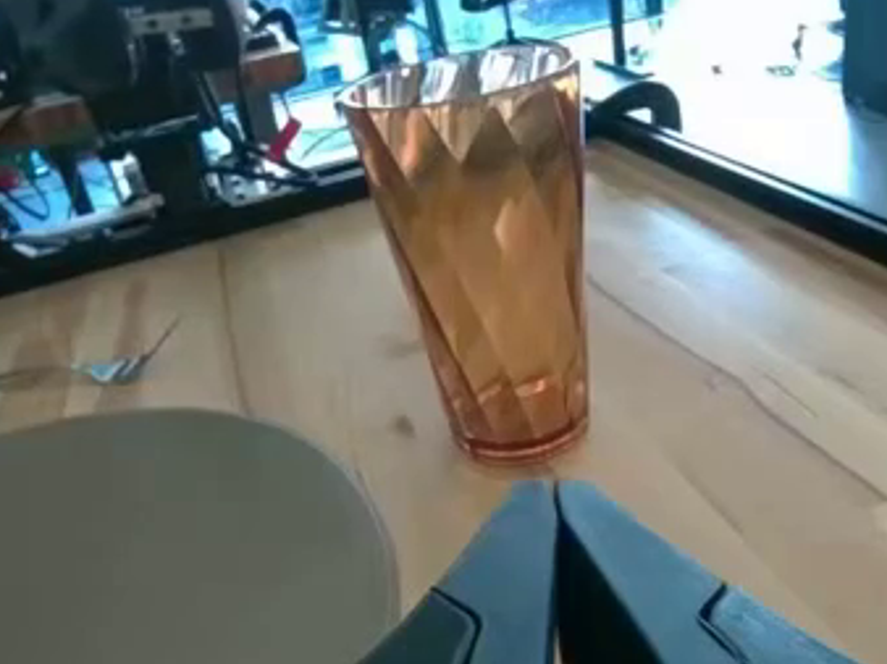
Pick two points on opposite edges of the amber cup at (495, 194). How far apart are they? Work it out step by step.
True span ≈ 16.6 cm
Edge pixels: (449, 59), (579, 436)
Span in pixels = √((579 − 449)² + (436 − 59)²) = 399 px
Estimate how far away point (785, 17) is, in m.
4.616
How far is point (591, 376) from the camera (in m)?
0.421
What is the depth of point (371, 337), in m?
0.500
